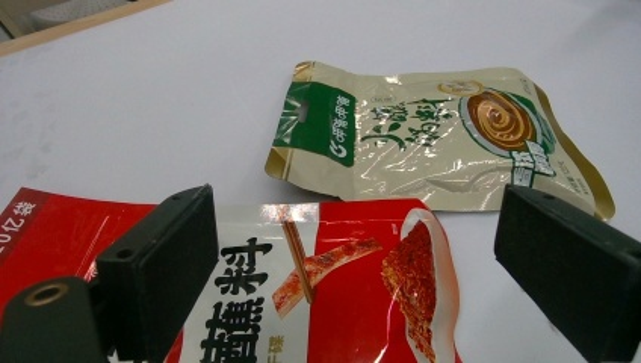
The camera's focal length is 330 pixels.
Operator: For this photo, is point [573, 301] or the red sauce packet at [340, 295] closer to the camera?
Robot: Point [573, 301]
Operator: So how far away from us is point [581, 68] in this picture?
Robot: About 250 millimetres
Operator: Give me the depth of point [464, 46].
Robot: About 277 millimetres
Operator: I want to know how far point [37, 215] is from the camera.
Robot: About 167 millimetres
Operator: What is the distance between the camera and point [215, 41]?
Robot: About 302 millimetres
